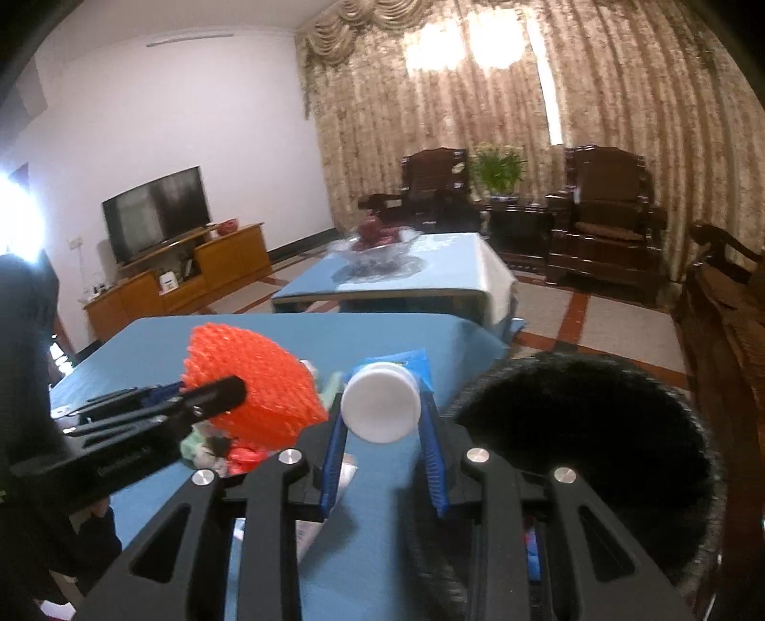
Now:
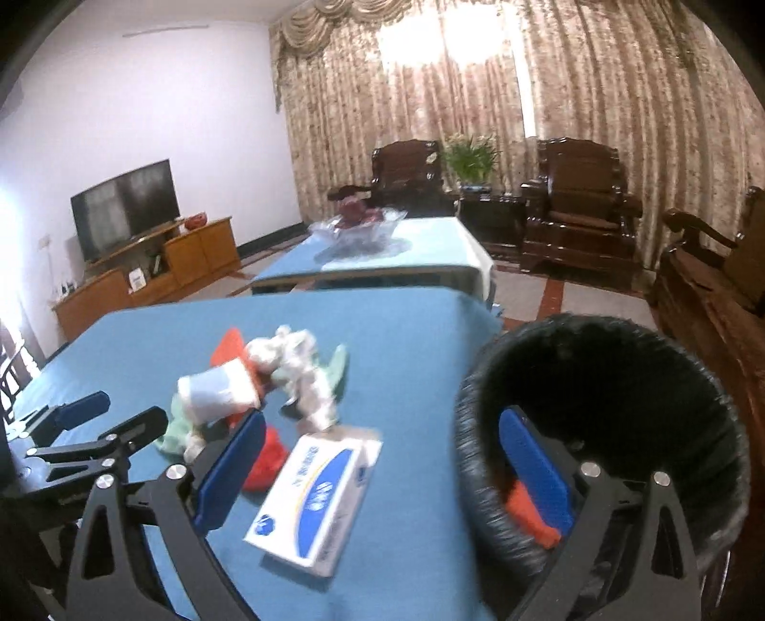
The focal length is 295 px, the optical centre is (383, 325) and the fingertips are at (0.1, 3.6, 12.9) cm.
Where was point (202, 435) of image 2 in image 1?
[212, 447]
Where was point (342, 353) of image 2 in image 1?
[337, 381]
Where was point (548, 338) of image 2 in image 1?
[530, 377]
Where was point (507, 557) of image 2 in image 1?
[430, 587]
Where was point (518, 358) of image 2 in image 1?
[497, 396]
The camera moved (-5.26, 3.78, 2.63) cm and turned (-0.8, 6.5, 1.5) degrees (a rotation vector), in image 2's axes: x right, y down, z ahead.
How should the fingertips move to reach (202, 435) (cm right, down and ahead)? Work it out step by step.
Same point in image 1: (212, 447)
Lens distortion: too large to triangulate
Depth by eye ≈ 23.9 cm
Right of the camera ≈ -18.0 cm
Down from the camera ≈ 11.1 cm
Offset = (right, down, depth) - fingertips = (-18.0, 11.1, 23.9) - (0.1, 3.6, 12.9) = (-18.1, 7.5, 11.0) cm
Is that point where the fingertips would close? no
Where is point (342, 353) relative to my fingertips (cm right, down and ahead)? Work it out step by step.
Same point in image 1: (337, 381)
Lens distortion: small
Corrected for the turn = (337, 381) rotated by (0.8, -6.5, -1.5) degrees = (304, 380)
Parallax in x = 304 - 342 = -38 px
Pixels from centre = 304 - 383 = -79 px
Depth = (focal length × move right - pixels from centre × move ahead) / parallax = (295 × (-5.26) - (-79) × 2.63) / (-38) = (-1551.7 - (-207.77)) / (-38) = -1343.93 / (-38) = 35.4 cm
Right of the camera = (x - centre x) × depth / focal length = (342 - 383) × 35.4 / 295 = -4.9 cm
Down from the camera = (y - centre y) × depth / focal length = (353 - 325) × 35.4 / 295 = 3.4 cm
Offset = (right, down, depth) - fingertips = (-4.9, 3.4, 35.4) - (0.1, 3.6, 12.9) = (-5.0, -0.2, 22.5) cm
Is that point where the fingertips would close? no
